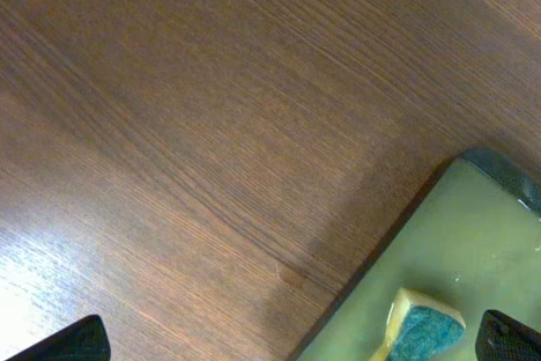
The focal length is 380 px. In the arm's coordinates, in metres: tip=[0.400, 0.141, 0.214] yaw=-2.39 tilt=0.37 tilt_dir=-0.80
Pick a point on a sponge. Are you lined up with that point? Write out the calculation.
Sponge: pixel (424, 331)
Where the gripper would land: (296, 217)
Error right in the image ≈ 0.102 m
Error up in the image ≈ -0.086 m
Image right, in the arm's axes = (cos(yaw), sin(yaw)) = (cos(-2.39), sin(-2.39)) = (-0.731, -0.683)
Image up, in the arm's axes = (-sin(yaw), cos(yaw)) = (0.683, -0.731)
Move = error right × image right + error up × image up = 0.102 × (-0.731, -0.683) + (-0.086) × (0.683, -0.731) = (-0.133, -0.007) m
Goal = tip + move = (0.400, 0.141) + (-0.133, -0.007) = (0.267, 0.134) m
Length of the move = √((-0.133)² + (-0.007)²) = 0.133 m
Lined up (within 0.02 m)? 0.133 ≥ 0.02, so no
